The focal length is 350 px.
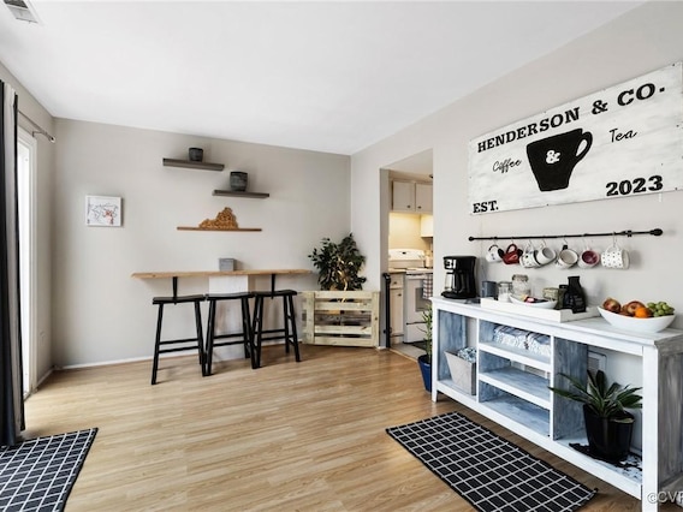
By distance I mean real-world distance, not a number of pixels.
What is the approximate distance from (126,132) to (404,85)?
112 inches

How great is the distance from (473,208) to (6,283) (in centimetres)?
313

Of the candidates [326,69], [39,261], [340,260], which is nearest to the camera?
[326,69]

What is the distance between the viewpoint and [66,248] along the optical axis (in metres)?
3.38

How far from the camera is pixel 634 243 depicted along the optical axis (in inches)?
73.4

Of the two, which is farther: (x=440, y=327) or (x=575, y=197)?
(x=440, y=327)

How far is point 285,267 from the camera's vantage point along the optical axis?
14.3ft

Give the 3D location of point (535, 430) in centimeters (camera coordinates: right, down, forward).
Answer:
(111, 100, 202)

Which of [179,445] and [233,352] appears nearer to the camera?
[179,445]

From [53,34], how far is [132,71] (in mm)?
479

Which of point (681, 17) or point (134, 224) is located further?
point (134, 224)

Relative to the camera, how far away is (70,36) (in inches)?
81.1

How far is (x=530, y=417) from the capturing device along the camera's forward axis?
2157 mm

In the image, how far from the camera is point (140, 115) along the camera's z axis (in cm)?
331

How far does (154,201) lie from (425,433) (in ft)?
11.1

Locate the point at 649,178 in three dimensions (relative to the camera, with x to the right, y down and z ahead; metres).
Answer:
(1.54, -0.39, 1.77)

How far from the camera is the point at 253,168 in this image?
4165 mm

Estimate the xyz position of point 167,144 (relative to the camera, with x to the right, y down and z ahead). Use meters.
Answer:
(-1.88, -1.20, 3.74)

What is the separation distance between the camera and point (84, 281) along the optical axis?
3454 millimetres

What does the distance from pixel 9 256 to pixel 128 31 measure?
1488 mm

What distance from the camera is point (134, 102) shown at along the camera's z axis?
9.84ft

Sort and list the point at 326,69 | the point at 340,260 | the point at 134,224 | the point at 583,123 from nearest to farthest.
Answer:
the point at 583,123 < the point at 326,69 < the point at 134,224 < the point at 340,260

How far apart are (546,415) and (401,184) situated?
3.13 meters
